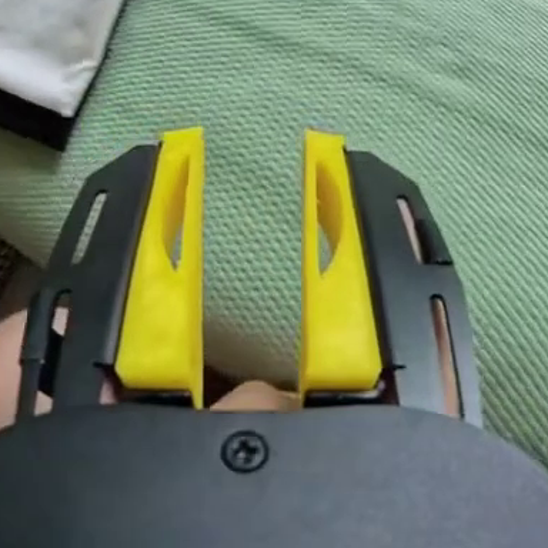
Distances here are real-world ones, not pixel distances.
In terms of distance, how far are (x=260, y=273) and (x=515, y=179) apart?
200 millimetres

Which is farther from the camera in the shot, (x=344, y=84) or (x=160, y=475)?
(x=344, y=84)

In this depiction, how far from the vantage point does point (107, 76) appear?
0.307 m

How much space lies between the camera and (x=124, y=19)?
30.9cm

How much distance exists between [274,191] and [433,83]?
156mm

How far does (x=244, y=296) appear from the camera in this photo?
0.926ft

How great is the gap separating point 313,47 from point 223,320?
228mm

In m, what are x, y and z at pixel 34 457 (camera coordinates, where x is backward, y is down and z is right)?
(-0.052, 0.029, -0.034)

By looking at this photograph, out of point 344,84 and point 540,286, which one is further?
point 344,84

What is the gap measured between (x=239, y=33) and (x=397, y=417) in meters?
0.335

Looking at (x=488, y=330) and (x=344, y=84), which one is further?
(x=344, y=84)

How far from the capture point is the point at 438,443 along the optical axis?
0.183ft

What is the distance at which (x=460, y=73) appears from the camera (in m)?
0.279

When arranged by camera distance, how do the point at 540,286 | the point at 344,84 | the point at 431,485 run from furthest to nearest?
the point at 344,84 → the point at 540,286 → the point at 431,485

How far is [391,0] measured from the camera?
0.952ft

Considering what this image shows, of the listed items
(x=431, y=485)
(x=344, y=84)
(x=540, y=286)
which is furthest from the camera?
(x=344, y=84)

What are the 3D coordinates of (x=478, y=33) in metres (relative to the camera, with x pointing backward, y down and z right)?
(-0.280, -0.198, 0.186)

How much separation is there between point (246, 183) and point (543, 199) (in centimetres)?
22.4

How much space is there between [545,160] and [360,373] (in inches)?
11.43

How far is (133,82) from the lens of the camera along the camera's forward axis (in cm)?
30.4

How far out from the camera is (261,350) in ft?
0.937

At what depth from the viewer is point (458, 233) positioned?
261mm

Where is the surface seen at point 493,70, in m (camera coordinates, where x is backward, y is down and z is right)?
(-0.275, -0.157, 0.188)
